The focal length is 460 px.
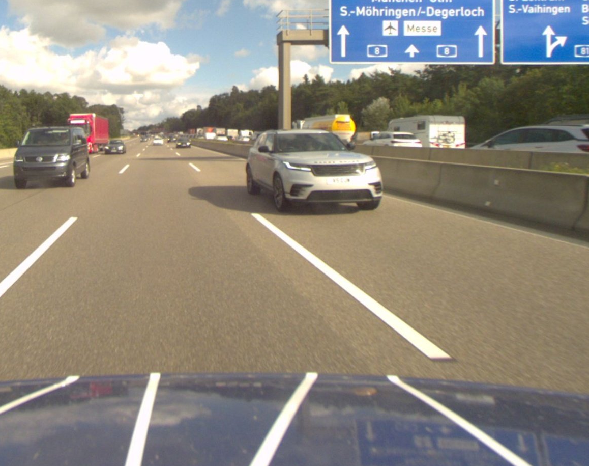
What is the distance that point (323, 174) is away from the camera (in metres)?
11.6

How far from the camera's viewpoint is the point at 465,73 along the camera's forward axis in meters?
87.6

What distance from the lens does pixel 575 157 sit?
39.8 feet

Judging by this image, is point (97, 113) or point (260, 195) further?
point (97, 113)

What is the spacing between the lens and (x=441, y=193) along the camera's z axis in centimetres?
1155

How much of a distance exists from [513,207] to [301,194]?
15.9ft

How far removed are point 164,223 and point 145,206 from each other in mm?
2257

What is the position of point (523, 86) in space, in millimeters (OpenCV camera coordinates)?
(22123, -15354, 53997)

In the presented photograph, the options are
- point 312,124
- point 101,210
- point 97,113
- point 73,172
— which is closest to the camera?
point 101,210

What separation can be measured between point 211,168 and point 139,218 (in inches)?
524

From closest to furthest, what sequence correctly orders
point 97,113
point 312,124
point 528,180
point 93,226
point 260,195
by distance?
point 93,226 → point 528,180 → point 260,195 → point 97,113 → point 312,124

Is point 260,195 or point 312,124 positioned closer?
point 260,195

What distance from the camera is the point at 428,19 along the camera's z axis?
26669 mm

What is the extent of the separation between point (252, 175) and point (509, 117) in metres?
53.5

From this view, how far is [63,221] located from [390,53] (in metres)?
22.5

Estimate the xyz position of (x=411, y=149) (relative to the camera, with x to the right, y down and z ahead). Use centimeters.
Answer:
(330, -260, 1541)

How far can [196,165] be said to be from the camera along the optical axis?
942 inches

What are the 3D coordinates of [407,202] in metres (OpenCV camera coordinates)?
(2.39, -0.80, 11.98)

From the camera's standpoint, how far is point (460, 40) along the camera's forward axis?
27.4 m

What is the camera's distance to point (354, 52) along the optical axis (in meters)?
25.8

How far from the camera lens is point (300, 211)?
10425mm

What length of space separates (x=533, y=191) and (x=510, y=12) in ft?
75.8

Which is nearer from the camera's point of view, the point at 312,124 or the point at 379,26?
the point at 379,26
